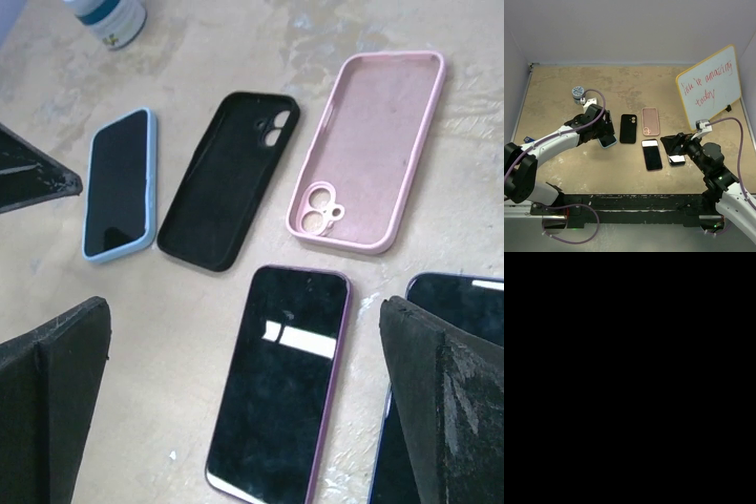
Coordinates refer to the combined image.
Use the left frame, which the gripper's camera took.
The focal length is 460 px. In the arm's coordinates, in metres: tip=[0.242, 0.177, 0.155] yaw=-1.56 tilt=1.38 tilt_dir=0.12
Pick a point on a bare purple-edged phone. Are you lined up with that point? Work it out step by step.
Bare purple-edged phone: at (285, 379)
Going straight down, the gripper lands at: (367, 381)
Gap right in the picture ~ -0.048 m
Gap up in the picture ~ 0.005 m
Picture right, in the arm's axes = (cos(yaw), sin(yaw)) = (cos(-1.56), sin(-1.56)) = (0.011, -1.000)
Picture up, in the arm's axes = (-sin(yaw), cos(yaw)) = (1.000, 0.011)
Move = gap right * picture right + gap up * picture up = -0.048 * (0.011, -1.000) + 0.005 * (1.000, 0.011) = (0.004, 0.048) m
New position = tip + move = (0.242, 0.177) + (0.004, 0.048) = (0.246, 0.225) m
Distance to move = sqrt(0.004**2 + 0.048**2) = 0.048 m
Lined up (within 0.02 m)? 0.048 >= 0.02, so no
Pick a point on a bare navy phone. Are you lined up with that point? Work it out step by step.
Bare navy phone: at (484, 309)
Going straight down, the gripper lands at: (367, 381)
Gap right in the picture ~ 0.069 m
Gap up in the picture ~ 0.030 m
Picture right, in the arm's axes = (cos(yaw), sin(yaw)) = (cos(-1.56), sin(-1.56)) = (0.011, -1.000)
Picture up, in the arm's axes = (-sin(yaw), cos(yaw)) = (1.000, 0.011)
Move = gap right * picture right + gap up * picture up = 0.069 * (0.011, -1.000) + 0.030 * (1.000, 0.011) = (0.031, -0.069) m
New position = tip + move = (0.242, 0.177) + (0.031, -0.069) = (0.273, 0.108) m
Distance to move = sqrt(0.031**2 + (-0.069)**2) = 0.076 m
Lined up (within 0.02 m)? 0.076 >= 0.02, so no
